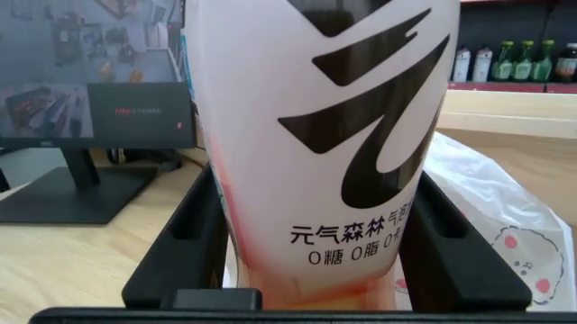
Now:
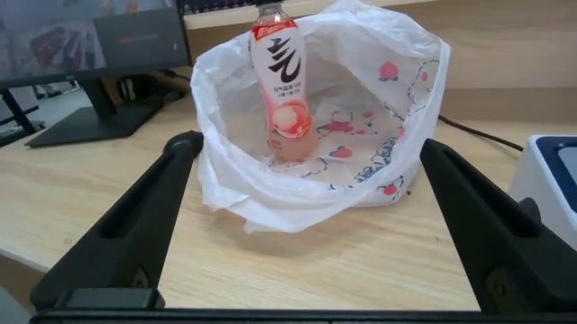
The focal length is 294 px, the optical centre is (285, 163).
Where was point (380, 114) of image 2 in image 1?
hidden
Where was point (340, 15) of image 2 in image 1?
hidden
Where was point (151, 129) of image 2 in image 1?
[134, 214]
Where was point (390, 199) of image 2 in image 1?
out of view
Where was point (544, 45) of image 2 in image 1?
out of view
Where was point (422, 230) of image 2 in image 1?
out of view
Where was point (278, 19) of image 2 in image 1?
hidden
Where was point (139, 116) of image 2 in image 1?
[124, 195]
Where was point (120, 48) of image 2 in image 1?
[114, 118]
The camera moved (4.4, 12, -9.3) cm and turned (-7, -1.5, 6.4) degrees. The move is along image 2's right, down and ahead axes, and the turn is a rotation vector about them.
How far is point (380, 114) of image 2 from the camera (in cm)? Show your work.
Same point in image 1: hidden, so can't triangulate
Estimated depth ≈ 44.7 cm
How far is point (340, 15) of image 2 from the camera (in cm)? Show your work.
Same point in image 1: hidden, so can't triangulate
Estimated depth ≈ 35.9 cm
